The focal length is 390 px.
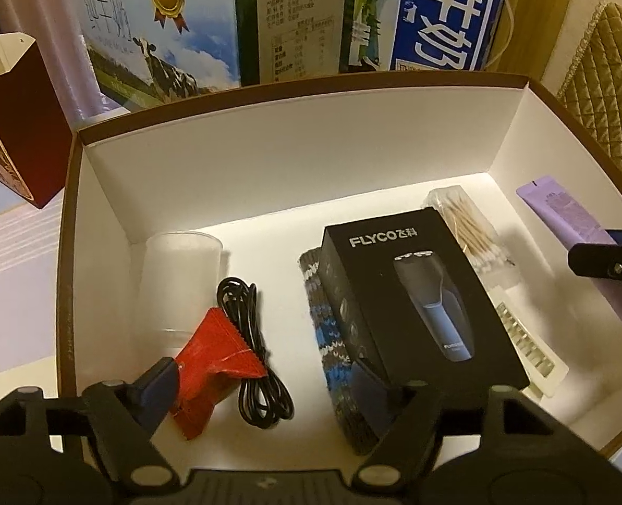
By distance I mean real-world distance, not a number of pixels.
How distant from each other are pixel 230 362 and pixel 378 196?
0.190 metres

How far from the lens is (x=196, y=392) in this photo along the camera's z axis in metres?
0.200

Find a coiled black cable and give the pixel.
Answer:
[261,393]

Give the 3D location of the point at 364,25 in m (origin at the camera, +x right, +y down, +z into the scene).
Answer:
(0.063, -0.244, 0.365)

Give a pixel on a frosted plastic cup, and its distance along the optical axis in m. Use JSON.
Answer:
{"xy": [180, 287], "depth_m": 0.260}

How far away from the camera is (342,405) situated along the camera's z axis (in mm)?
211

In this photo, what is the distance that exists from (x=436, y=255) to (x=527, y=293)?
12.4 centimetres

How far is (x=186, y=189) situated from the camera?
0.255 metres

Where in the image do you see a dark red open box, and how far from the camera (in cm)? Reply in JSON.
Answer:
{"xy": [10, 117], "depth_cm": 22.6}

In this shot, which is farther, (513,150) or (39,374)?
(513,150)

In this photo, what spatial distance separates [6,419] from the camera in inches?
2.57

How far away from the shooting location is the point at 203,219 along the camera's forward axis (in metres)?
0.286

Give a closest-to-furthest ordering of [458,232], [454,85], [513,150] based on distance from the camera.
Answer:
[454,85] < [458,232] < [513,150]

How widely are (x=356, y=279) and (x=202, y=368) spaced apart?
3.79 inches

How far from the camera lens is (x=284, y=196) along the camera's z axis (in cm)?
29.6

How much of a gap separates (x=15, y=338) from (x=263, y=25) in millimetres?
287

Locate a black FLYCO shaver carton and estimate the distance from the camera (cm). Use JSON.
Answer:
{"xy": [417, 304], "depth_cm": 19.8}

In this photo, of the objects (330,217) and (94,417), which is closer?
(94,417)

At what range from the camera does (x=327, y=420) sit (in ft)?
0.724

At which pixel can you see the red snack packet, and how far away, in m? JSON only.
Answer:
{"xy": [219, 356], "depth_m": 0.204}

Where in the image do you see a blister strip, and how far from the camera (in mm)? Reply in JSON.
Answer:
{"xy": [531, 345], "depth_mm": 231}

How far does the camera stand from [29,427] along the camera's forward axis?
0.062m

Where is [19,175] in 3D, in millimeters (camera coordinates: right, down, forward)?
(-248, -71, 261)
